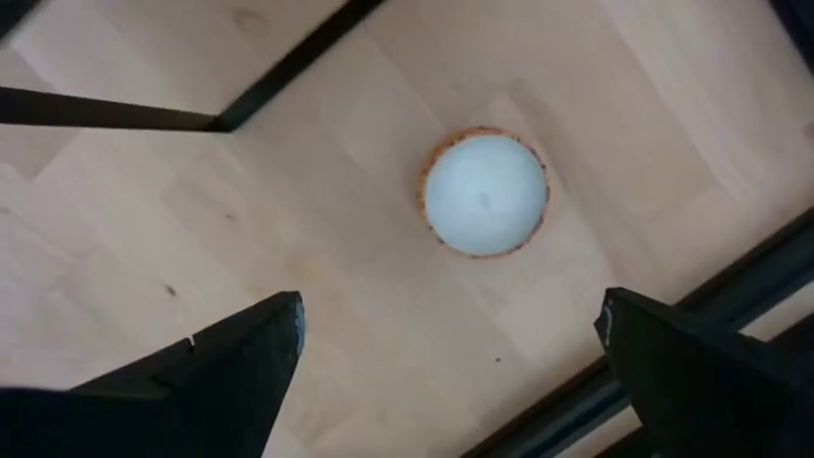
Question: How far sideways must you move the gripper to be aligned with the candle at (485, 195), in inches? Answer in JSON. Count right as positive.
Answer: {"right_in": 0.9}

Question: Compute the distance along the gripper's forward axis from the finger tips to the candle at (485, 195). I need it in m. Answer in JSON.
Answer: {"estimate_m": 0.085}

